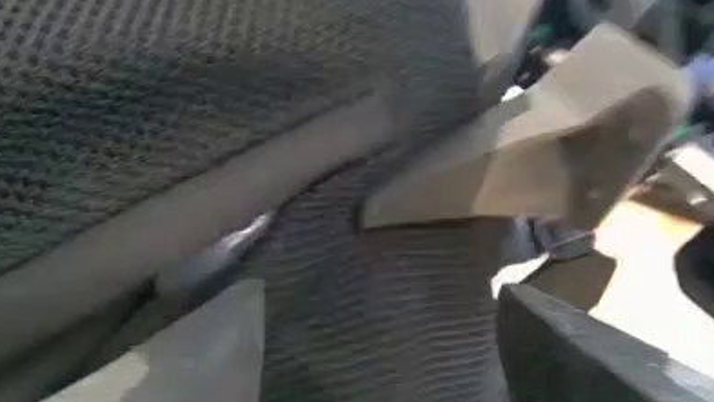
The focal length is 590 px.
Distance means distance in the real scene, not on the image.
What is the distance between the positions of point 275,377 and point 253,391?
2.3 centimetres

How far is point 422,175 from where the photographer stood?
0.446 ft

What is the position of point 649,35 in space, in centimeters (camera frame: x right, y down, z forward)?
(8.4, -4.8, 17.5)

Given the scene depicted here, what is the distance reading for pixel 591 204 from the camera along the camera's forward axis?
0.168 metres

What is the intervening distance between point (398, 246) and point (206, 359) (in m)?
0.070

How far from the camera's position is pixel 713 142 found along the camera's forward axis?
164mm

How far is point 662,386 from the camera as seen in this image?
67 millimetres

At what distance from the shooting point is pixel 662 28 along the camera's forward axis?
17.4 centimetres

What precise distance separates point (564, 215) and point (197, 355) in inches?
4.83

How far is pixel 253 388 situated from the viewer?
0.301 ft

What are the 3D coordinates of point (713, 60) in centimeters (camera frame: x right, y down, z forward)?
(10.1, -4.0, 17.1)

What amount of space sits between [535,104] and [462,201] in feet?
0.108

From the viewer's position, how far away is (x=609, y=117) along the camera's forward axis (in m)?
0.153

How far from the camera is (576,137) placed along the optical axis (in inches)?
6.11

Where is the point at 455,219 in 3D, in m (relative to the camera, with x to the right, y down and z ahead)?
(0.023, 0.004, 0.144)

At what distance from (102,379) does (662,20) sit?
174 mm

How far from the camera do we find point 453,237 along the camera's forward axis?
145 mm

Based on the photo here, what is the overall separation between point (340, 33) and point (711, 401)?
0.089 meters
